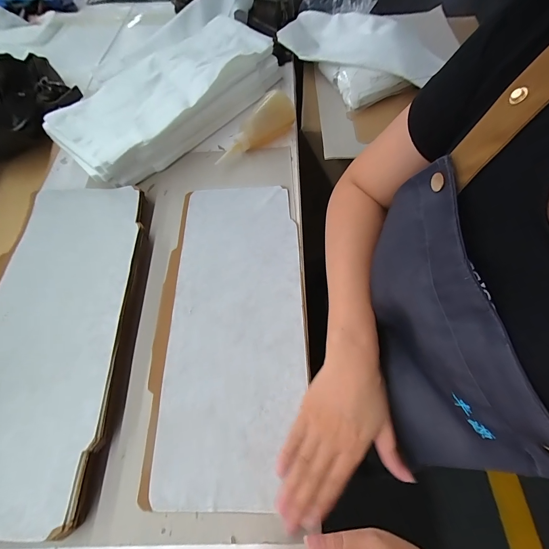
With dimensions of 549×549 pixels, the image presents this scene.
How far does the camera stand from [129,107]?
49.1cm

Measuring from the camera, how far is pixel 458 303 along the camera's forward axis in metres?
0.218

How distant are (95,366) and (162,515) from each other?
17.5cm

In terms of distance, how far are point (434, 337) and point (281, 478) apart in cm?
21.2

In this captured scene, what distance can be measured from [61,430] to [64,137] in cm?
42.1

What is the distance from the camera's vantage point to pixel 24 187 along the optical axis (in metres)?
0.508

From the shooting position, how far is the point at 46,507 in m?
0.296

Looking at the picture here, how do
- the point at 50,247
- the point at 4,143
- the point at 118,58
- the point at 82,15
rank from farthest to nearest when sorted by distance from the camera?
the point at 82,15 > the point at 118,58 > the point at 4,143 > the point at 50,247

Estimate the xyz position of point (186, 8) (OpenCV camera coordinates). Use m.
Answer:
(-0.202, -0.613, 0.659)

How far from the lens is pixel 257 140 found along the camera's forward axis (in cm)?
52.0

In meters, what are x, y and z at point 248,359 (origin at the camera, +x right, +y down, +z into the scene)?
(-0.032, 0.105, 0.370)

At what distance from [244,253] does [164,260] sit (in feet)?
0.400

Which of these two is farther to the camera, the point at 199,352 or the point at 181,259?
the point at 181,259

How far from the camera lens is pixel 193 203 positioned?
0.472 metres

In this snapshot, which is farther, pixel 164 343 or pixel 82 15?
pixel 82 15

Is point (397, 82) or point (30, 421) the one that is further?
point (397, 82)

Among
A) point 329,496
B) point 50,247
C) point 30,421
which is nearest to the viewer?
point 329,496

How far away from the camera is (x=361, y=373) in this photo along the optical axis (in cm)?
30.0

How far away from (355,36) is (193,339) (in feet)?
2.336

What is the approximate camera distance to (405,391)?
0.310 metres

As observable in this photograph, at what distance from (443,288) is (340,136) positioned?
446mm

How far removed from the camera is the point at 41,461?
0.315 meters

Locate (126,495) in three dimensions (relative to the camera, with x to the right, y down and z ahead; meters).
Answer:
(-0.156, 0.233, 0.318)
